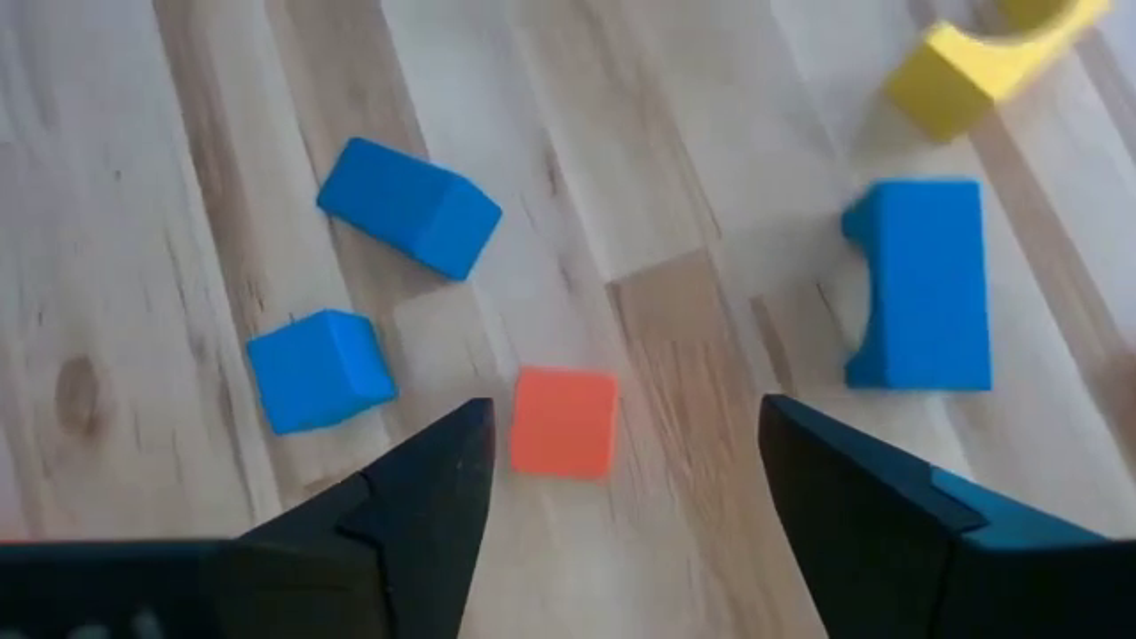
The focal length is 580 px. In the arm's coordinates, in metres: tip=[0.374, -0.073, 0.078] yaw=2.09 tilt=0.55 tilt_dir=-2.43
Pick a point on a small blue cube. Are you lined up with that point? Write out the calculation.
Small blue cube: at (322, 373)
Spot straight below the gripper: (640, 421)
Gap right in the image ≈ -0.096 m
Gap up in the image ≈ 0.014 m
Image right, in the arm's axes = (cos(yaw), sin(yaw)) = (cos(2.09), sin(2.09)) = (-0.496, 0.868)
Image up, in the arm's axes = (-sin(yaw), cos(yaw)) = (-0.868, -0.496)
Move = gap right * image right + gap up * image up = -0.096 * (-0.496, 0.868) + 0.014 * (-0.868, -0.496) = (0.035, -0.090) m
Target = tip + move = (0.374, -0.073) + (0.035, -0.090) = (0.409, -0.163) m
Distance to move = sqrt(0.035^2 + (-0.090)^2) = 0.097 m
Lined up (within 0.02 m)? 0.097 >= 0.02, so no
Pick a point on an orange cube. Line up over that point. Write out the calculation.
Orange cube: at (565, 400)
Spot straight below the gripper: (640, 421)
Gap right in the image ≈ -0.022 m
Gap up in the image ≈ 0.007 m
Image right, in the arm's axes = (cos(yaw), sin(yaw)) = (cos(2.09), sin(2.09)) = (-0.496, 0.868)
Image up, in the arm's axes = (-sin(yaw), cos(yaw)) = (-0.868, -0.496)
Move = gap right * image right + gap up * image up = -0.022 * (-0.496, 0.868) + 0.007 * (-0.868, -0.496) = (0.005, -0.023) m
Target = tip + move = (0.374, -0.073) + (0.005, -0.023) = (0.379, -0.096) m
Distance to move = sqrt(0.005^2 + (-0.023)^2) = 0.024 m
Lined up before the move (within 0.02 m)? 0.024 >= 0.02, so no
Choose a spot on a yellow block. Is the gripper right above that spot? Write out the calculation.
Yellow block: at (964, 71)
Spot straight below the gripper: (640, 421)
Gap right in the image ≈ 0.097 m
Gap up in the image ≈ 0.101 m
Image right, in the arm's axes = (cos(yaw), sin(yaw)) = (cos(2.09), sin(2.09)) = (-0.496, 0.868)
Image up, in the arm's axes = (-sin(yaw), cos(yaw)) = (-0.868, -0.496)
Move = gap right * image right + gap up * image up = 0.097 * (-0.496, 0.868) + 0.101 * (-0.868, -0.496) = (-0.136, 0.034) m
Target = tip + move = (0.374, -0.073) + (-0.136, 0.034) = (0.238, -0.039) m
Distance to move = sqrt((-0.136)^2 + 0.034^2) = 0.140 m
Lined up (within 0.02 m)? 0.140 >= 0.02, so no
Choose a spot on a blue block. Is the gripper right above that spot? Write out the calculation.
Blue block: at (403, 201)
Spot straight below the gripper: (640, 421)
Gap right in the image ≈ -0.077 m
Gap up in the image ≈ 0.071 m
Image right, in the arm's axes = (cos(yaw), sin(yaw)) = (cos(2.09), sin(2.09)) = (-0.496, 0.868)
Image up, in the arm's axes = (-sin(yaw), cos(yaw)) = (-0.868, -0.496)
Move = gap right * image right + gap up * image up = -0.077 * (-0.496, 0.868) + 0.071 * (-0.868, -0.496) = (-0.023, -0.102) m
Target = tip + move = (0.374, -0.073) + (-0.023, -0.102) = (0.351, -0.175) m
Distance to move = sqrt((-0.023)^2 + (-0.102)^2) = 0.105 m
Lined up (within 0.02 m)? 0.105 >= 0.02, so no
